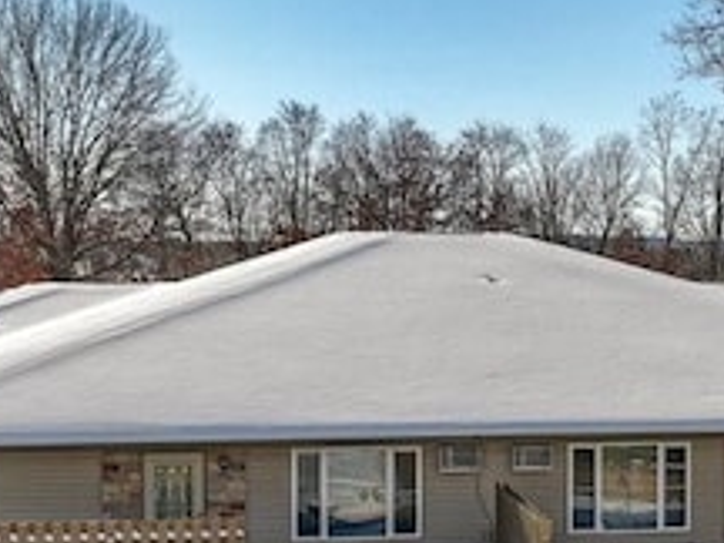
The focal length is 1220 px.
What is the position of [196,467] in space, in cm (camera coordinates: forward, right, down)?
(1458, -193, 232)

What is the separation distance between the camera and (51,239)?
42.3 m

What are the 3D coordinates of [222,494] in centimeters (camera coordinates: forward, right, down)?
(1444, -160, 262)

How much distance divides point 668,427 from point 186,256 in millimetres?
38612

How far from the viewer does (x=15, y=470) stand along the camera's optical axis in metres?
14.5

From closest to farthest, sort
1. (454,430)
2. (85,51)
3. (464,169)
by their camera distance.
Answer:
(454,430)
(85,51)
(464,169)

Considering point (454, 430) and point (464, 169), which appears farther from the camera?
point (464, 169)

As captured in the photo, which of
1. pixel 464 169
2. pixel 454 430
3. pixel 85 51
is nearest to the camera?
pixel 454 430

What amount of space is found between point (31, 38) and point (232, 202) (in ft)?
56.7

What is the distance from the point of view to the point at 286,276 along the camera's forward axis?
19.2m

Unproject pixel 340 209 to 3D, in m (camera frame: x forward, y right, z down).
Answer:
(54.93, -0.87, -2.73)

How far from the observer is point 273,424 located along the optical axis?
45.1ft

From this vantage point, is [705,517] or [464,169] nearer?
[705,517]

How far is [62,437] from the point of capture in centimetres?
1364

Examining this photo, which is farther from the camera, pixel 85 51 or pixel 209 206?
pixel 209 206

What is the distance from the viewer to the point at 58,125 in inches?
1717

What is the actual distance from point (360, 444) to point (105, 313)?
22.5ft

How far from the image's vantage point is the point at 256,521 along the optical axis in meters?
14.5

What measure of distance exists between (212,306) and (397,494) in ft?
14.9

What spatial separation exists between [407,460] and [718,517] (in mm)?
3947

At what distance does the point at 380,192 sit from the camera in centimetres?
5141

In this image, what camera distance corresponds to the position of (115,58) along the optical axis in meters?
44.5

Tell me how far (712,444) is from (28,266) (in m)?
29.6
